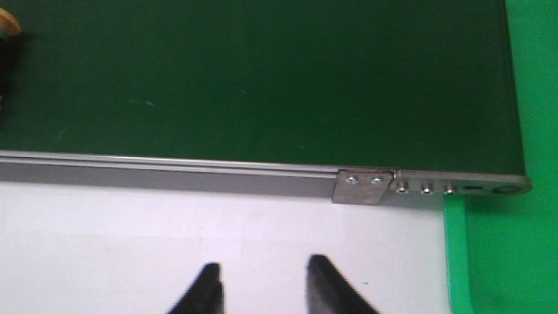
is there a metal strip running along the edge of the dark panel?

yes, there is

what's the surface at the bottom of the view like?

plain, whitish and flat

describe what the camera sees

A dark green panel with a metal-trimmed edge and small fittings sits above a whitish surface, with bright green at the right, something orange and black at the top left, and two blurry dark gripper tips at the bottom.

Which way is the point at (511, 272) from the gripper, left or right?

right

